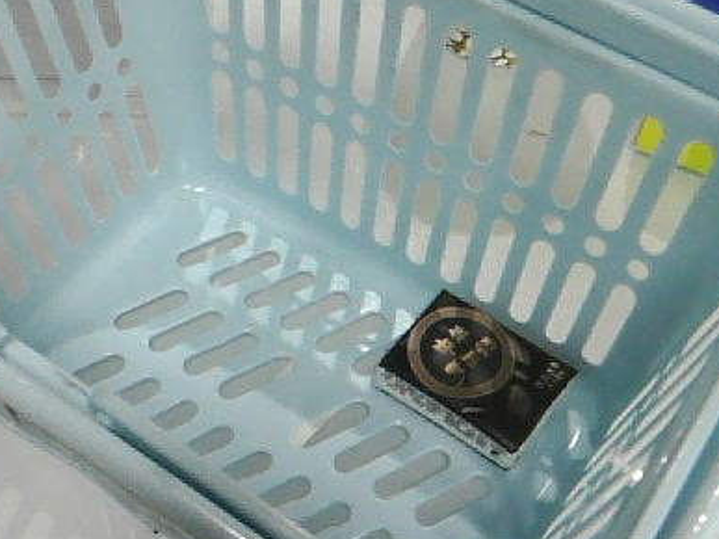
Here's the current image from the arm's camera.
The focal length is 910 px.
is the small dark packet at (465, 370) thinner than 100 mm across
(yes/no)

yes

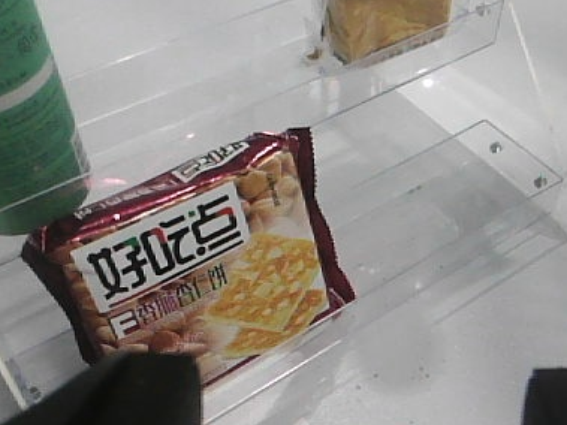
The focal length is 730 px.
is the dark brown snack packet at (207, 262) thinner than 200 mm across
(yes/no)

yes

